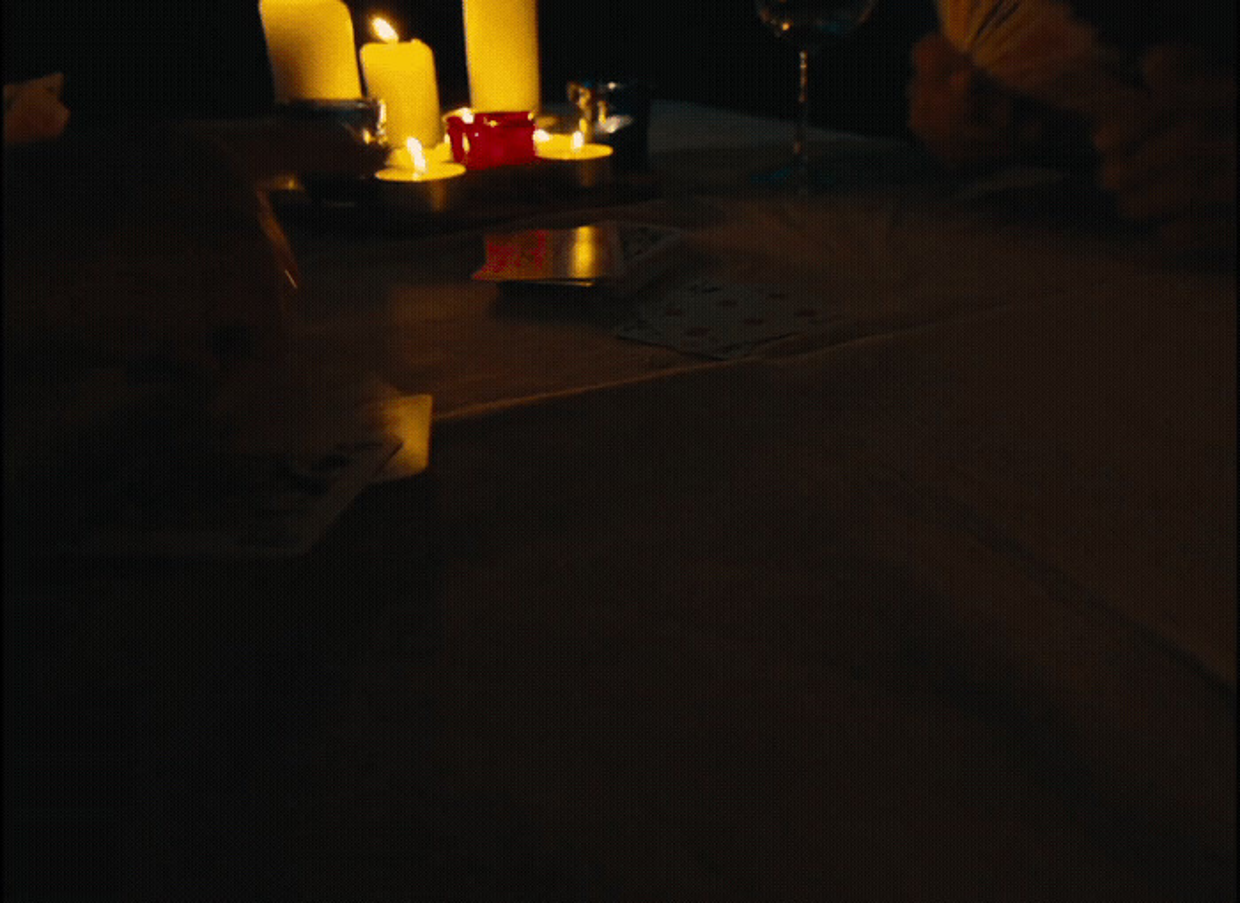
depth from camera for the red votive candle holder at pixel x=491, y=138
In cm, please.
Roughly 89.0 centimeters.
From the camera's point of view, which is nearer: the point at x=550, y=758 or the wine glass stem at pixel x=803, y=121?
The point at x=550, y=758.
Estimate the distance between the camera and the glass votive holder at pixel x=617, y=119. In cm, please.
Roughly 93.5 centimeters.
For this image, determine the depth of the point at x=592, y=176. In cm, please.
Roughly 85.6 centimeters.
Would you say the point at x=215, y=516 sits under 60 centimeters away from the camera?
Yep.
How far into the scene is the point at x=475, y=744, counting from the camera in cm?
Roughly 48.8 centimeters.
